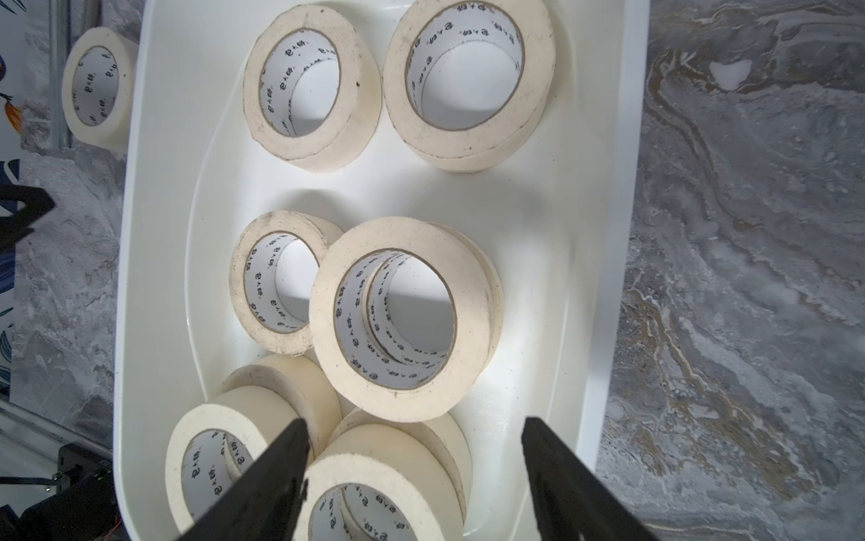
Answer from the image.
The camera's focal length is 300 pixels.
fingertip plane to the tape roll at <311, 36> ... 24.0 cm.
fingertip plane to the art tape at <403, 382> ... 7.7 cm.
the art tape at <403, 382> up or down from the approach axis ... Down.
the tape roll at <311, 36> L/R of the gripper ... Left.
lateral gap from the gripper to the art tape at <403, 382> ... 1.1 cm to the left.
